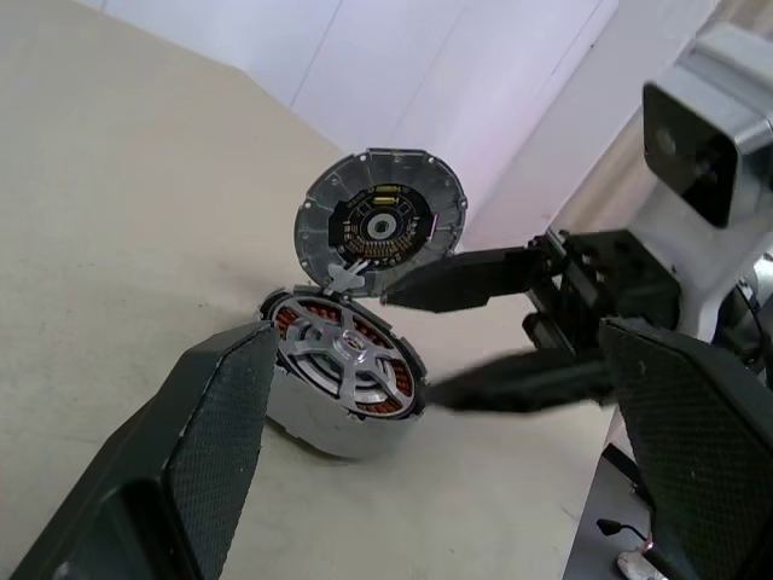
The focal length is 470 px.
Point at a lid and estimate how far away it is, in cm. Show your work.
Pixel: (382, 214)
Edge pixels: (300, 264), (452, 171)
Apparent size = sqrt((452 - 300)^2 + (264 - 171)^2) = 178 px
Physical size ≈ 8.2 cm
Depth = focal length * physical size / apparent size = 470 * 8.2 / 178 = 21.7 cm
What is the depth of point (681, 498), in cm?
7.5
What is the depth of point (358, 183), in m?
0.20
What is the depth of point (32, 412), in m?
0.15
